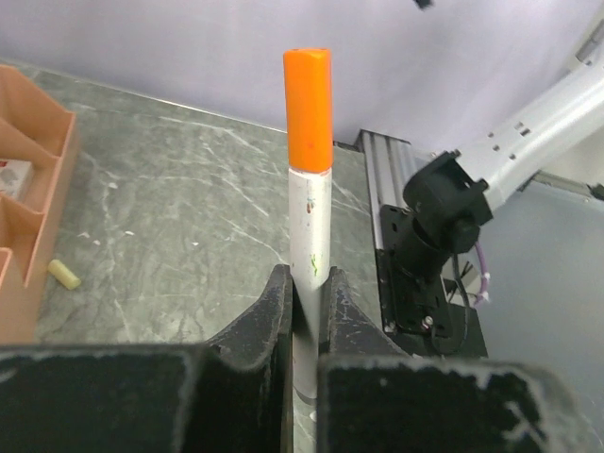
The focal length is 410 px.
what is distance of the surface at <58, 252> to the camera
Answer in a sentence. Seen from the camera, the surface at <58, 252> lies at a depth of 40.5 centimeters.
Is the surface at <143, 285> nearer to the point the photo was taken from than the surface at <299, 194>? No.
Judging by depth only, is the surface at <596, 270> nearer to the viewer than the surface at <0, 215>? No.
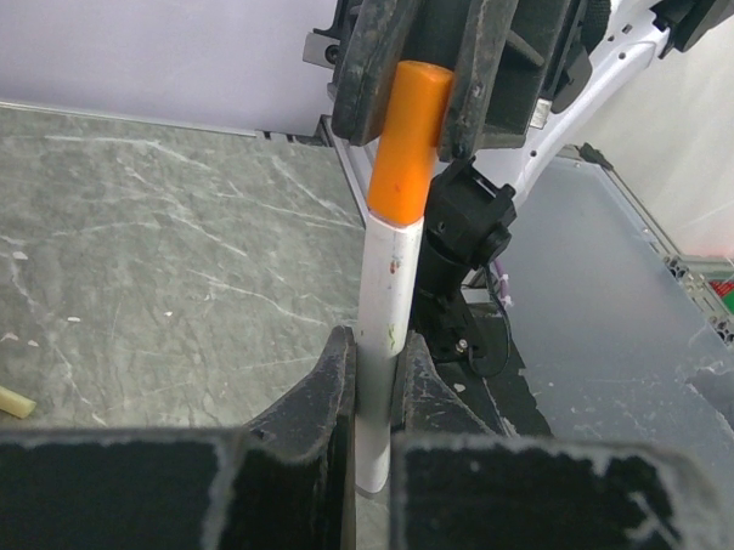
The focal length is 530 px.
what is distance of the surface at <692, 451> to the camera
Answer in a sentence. Seen from the camera, the surface at <692, 451> lies at a depth of 54.0 centimeters.
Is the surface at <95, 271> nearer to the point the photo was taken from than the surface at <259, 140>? Yes.
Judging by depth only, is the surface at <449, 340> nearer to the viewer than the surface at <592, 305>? Yes.
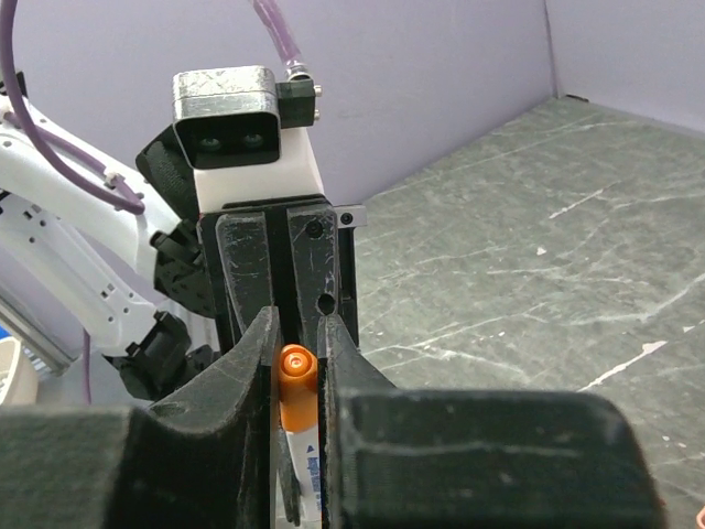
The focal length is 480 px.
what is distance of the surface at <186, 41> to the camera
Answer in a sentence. Seen from the camera, the surface at <186, 41> lies at a depth of 66.4 centimeters.
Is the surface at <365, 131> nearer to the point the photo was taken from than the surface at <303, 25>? No.
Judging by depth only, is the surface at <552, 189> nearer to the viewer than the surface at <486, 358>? No.
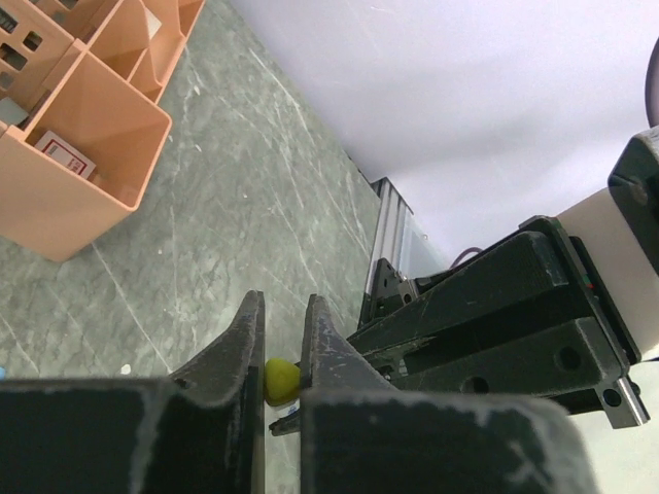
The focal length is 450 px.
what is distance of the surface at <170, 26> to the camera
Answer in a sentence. Seen from the camera, the surface at <170, 26> lies at a depth of 39.6 centimeters.
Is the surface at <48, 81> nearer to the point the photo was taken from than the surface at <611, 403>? No.
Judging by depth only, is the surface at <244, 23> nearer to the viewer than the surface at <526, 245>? No.
